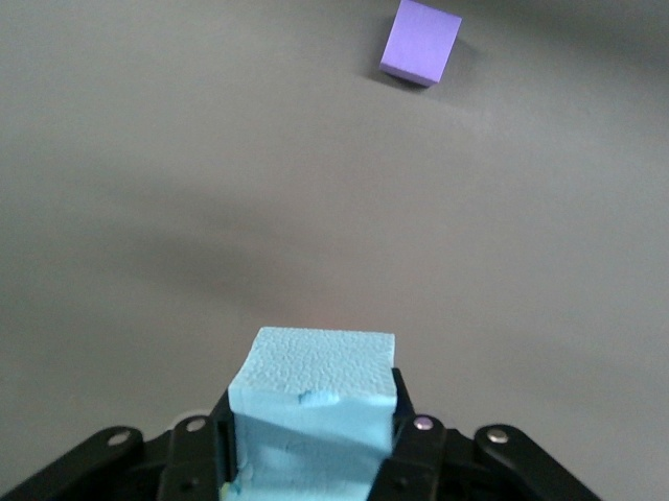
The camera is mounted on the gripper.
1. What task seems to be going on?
Picking up or moving foam blocks
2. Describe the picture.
A black gripper holds a light blue foam block above a plain grey surface, with a purple block lying farther away.
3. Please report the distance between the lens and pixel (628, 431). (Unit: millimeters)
About 563 millimetres.
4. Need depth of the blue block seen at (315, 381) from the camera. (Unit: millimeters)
Estimated at 133 millimetres.
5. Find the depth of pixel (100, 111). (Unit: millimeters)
It's roughly 485 millimetres from the lens.
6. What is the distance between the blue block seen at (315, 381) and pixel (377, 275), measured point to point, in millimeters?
It comes to 393 millimetres.
